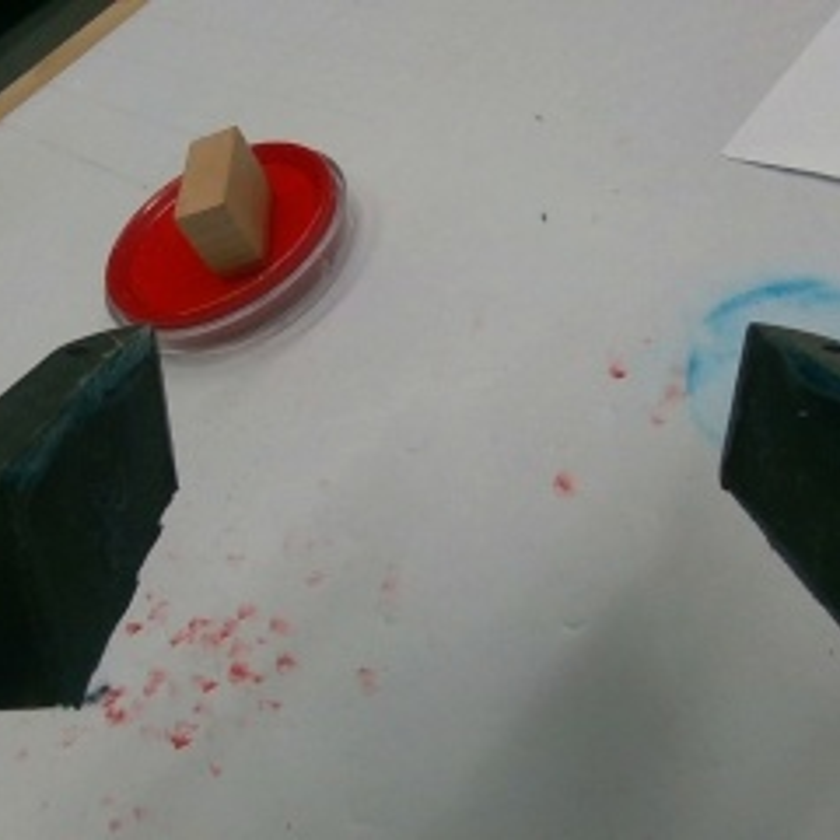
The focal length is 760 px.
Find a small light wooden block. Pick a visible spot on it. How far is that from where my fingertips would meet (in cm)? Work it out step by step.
Where the fingertips would meet: pixel (443, 387), depth ≈ 10.8 cm
Small light wooden block: pixel (222, 211), depth ≈ 19.3 cm
Ahead = object depth − fingertip depth = 19.3 − 10.8 = 8.5 cm
Right of the fingertips ≈ -5.2 cm
Down from the fingertips ≈ -4.8 cm
Distance = √(ahead² + right² + down²) = √(8.5² + (-5.2)² + (-4.8)²) = 11.1 cm
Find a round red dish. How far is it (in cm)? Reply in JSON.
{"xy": [204, 309], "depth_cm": 20.4}
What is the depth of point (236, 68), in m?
0.32
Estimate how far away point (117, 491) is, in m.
0.09
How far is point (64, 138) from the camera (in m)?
0.34
